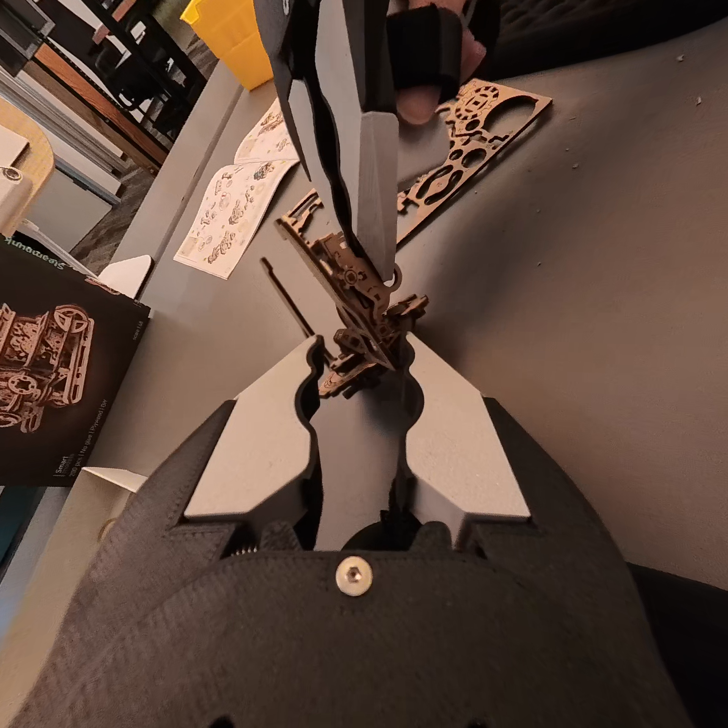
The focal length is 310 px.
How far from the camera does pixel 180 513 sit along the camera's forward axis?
0.064 m

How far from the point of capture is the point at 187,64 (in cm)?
188.8

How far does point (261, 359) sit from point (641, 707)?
238mm

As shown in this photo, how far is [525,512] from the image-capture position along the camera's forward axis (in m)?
0.063

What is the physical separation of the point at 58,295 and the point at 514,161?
40.0 cm

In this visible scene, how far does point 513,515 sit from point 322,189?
158 mm

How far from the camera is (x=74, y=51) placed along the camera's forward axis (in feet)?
7.177

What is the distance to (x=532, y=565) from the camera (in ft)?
0.179

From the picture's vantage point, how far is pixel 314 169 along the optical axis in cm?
15.3

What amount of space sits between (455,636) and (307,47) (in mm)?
206

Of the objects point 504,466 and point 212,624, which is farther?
point 504,466

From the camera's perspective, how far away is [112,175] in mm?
3350

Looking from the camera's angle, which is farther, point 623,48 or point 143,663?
point 623,48

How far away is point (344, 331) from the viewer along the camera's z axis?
0.144 meters

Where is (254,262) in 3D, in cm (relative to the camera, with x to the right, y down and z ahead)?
(-10.7, -9.9, 29.7)

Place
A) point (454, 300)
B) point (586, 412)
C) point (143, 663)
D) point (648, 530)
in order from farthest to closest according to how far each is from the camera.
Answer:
1. point (454, 300)
2. point (586, 412)
3. point (648, 530)
4. point (143, 663)

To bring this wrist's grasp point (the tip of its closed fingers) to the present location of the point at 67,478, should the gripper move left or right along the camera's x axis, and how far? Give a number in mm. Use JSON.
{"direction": "left", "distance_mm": 285}

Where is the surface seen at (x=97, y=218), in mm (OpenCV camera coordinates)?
(-2982, -1624, 3420)

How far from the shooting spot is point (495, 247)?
0.589 ft

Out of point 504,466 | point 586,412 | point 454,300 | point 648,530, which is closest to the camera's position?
point 504,466

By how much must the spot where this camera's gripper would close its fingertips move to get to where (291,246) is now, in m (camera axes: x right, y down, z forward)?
(-0.066, -0.093, 0.125)

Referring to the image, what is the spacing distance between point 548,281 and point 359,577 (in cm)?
16.4

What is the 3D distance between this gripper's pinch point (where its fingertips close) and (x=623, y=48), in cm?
23.8

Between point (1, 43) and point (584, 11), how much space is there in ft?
8.502

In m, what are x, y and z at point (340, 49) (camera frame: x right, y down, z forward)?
(-0.008, -0.113, 0.109)

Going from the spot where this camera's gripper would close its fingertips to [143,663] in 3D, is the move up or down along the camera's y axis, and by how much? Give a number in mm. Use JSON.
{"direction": "down", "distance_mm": 55}

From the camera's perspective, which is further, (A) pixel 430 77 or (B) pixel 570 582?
(A) pixel 430 77
